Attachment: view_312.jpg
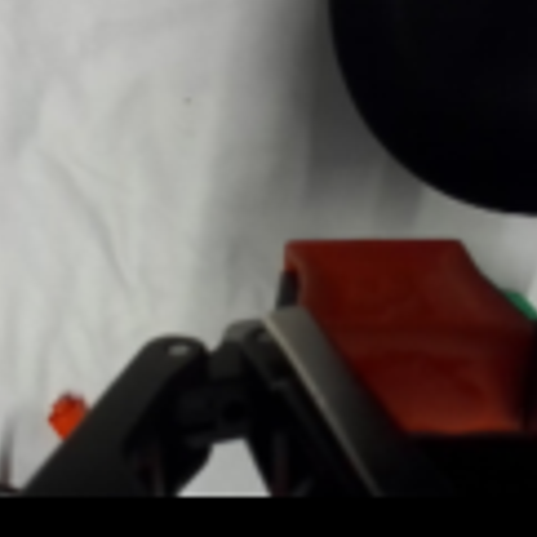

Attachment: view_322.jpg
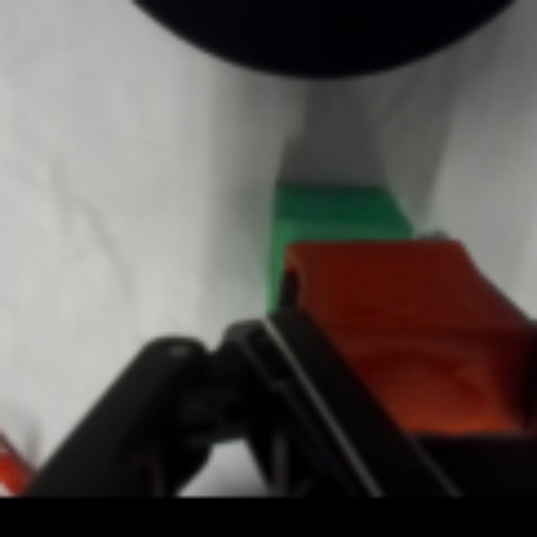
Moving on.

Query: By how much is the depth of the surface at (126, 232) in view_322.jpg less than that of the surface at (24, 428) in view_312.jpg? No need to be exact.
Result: 70 mm
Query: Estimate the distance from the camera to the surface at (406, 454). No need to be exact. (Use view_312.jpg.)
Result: About 76 mm
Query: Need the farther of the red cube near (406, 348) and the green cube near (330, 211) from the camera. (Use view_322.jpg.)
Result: The green cube
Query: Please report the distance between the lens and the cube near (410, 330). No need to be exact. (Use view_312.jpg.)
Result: About 119 mm
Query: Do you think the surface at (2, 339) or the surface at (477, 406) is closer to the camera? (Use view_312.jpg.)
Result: The surface at (477, 406)
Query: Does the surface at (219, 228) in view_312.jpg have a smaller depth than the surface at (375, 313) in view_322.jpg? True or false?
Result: False
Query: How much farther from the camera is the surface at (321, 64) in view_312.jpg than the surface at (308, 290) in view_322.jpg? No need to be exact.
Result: 117 mm
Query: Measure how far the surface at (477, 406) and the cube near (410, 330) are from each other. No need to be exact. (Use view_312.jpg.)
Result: About 22 mm
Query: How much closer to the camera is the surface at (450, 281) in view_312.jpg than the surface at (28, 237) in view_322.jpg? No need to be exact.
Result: 121 mm
